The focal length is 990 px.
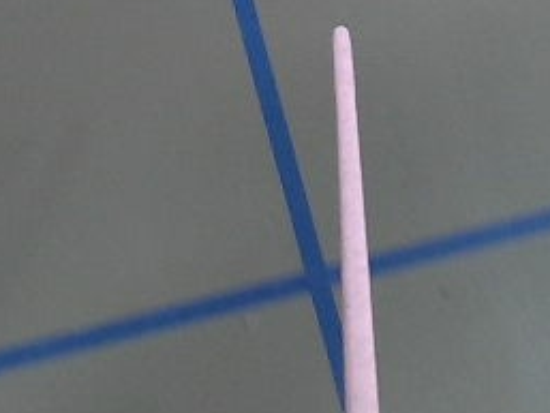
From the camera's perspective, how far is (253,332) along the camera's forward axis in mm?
457

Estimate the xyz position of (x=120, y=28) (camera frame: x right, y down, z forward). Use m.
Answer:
(-0.073, -0.084, 0.474)

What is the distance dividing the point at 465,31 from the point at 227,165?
5.21 inches

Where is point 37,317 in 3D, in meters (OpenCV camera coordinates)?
(-0.109, 0.051, 0.453)

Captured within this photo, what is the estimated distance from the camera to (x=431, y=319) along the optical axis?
0.462m

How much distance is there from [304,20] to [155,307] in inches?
6.06

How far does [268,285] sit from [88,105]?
4.68 inches

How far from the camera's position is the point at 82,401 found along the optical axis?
450 mm

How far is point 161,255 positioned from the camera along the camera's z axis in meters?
0.460

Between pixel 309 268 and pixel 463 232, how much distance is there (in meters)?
0.076

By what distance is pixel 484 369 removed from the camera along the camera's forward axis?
460 millimetres

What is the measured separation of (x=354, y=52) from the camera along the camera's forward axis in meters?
0.476

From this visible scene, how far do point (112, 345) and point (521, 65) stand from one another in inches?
9.29

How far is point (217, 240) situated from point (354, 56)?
0.110 metres

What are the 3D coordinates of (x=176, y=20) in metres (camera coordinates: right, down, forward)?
(-0.047, -0.088, 0.475)

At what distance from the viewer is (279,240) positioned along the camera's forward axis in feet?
1.521

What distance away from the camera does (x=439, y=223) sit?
46.8cm

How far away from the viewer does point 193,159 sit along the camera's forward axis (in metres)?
0.467
